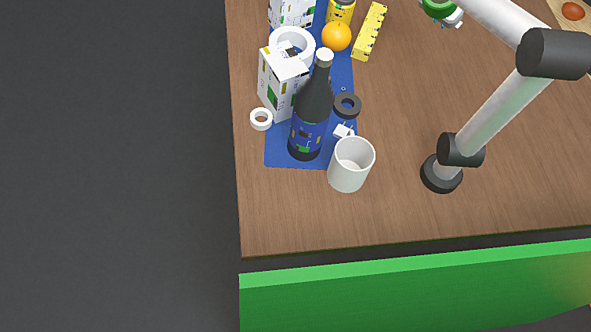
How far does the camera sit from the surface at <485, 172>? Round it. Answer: Approximately 1.03 m
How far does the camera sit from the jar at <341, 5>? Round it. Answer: Approximately 1.13 m
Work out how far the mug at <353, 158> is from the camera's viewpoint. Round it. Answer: Approximately 0.99 m
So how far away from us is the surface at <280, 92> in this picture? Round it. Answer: Approximately 0.94 m
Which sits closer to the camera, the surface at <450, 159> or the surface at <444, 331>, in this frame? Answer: The surface at <450, 159>
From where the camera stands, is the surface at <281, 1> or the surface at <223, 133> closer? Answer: The surface at <281, 1>
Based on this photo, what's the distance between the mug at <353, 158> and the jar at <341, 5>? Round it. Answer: Approximately 0.41 m
